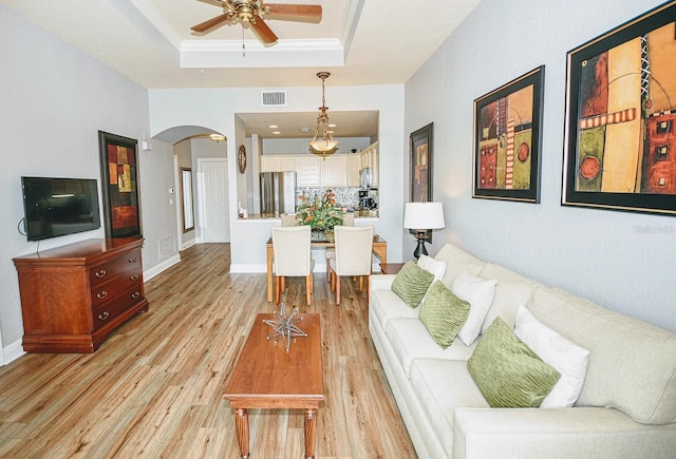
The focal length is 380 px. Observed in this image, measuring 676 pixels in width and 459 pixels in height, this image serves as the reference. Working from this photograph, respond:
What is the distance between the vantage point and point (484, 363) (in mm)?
1742

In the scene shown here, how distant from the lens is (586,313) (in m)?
1.59

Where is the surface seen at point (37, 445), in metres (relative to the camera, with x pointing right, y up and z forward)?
(-1.69, -1.22, 2.12)

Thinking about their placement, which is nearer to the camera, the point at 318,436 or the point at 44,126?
the point at 318,436

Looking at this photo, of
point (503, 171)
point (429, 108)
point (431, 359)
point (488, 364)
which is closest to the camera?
point (488, 364)

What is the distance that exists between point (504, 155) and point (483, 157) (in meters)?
0.32

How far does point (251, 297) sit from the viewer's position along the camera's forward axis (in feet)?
16.1

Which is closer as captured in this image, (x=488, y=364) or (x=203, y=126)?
(x=488, y=364)

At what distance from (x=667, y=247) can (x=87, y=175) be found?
505 centimetres

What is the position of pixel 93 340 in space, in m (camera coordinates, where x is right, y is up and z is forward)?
(-2.14, -0.97, 3.29)

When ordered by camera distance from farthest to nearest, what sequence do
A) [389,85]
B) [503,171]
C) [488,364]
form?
[389,85] > [503,171] > [488,364]

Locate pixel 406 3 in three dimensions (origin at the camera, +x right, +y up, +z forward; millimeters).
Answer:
(558, 1853, 3084)

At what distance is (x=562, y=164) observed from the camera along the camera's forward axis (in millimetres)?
2061

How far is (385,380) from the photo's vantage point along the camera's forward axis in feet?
9.21

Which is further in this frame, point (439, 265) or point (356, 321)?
point (356, 321)

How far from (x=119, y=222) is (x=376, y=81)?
4.05m

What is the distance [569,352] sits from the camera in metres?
1.45

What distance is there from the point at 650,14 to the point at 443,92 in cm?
254

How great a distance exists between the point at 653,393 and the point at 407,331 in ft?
4.53

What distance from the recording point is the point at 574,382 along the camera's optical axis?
1.42 m

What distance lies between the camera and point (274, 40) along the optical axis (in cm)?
346

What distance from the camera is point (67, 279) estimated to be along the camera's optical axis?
10.5ft

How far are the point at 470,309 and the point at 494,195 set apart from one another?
1022 millimetres
